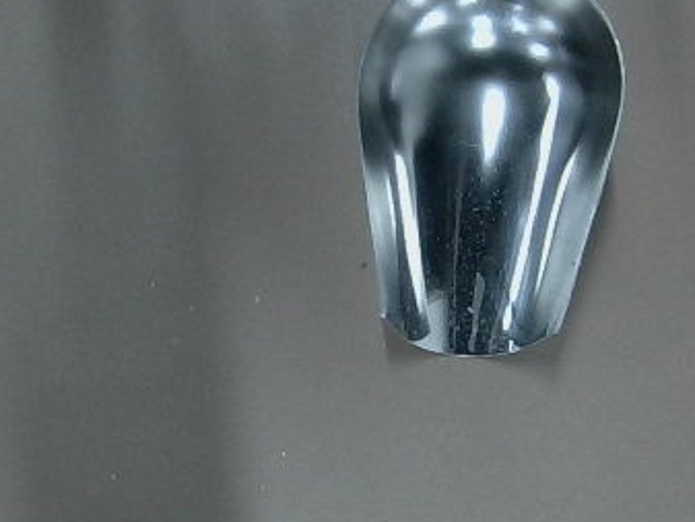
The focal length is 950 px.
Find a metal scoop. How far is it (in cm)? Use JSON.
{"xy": [491, 69], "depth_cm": 34.5}
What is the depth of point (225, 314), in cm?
38.6
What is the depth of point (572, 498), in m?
0.38
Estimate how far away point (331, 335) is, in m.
0.38
